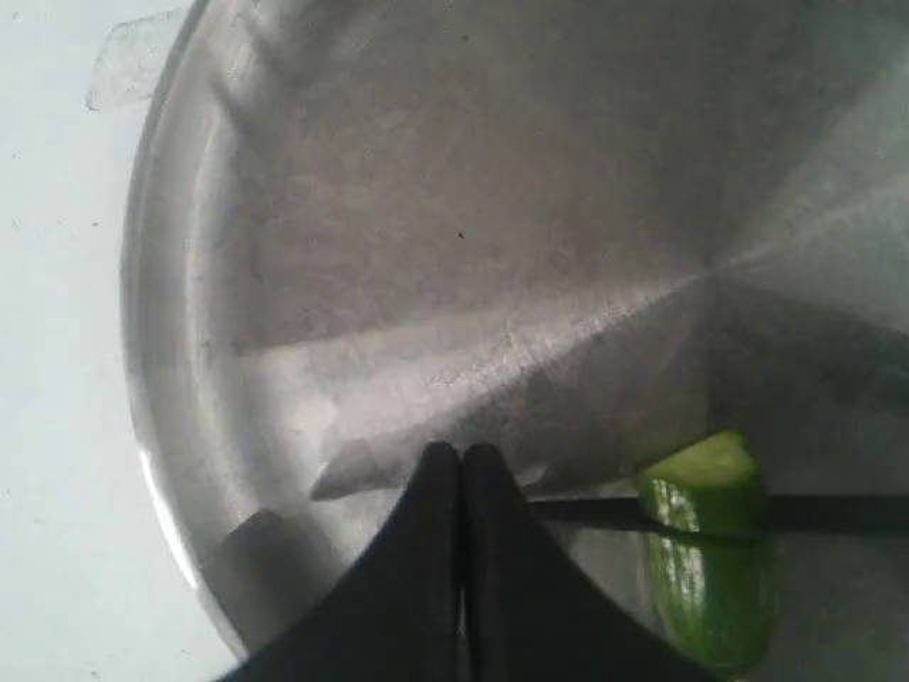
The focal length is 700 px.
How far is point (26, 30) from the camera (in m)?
0.170
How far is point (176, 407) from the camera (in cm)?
15.9
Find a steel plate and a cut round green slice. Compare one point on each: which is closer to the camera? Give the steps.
Steel plate: pixel (585, 235), depth ~ 16.1 cm
Cut round green slice: pixel (705, 489), depth ~ 12.9 cm
Comparison: 12.9 < 16.1
Closer: cut round green slice
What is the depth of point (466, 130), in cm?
16.5
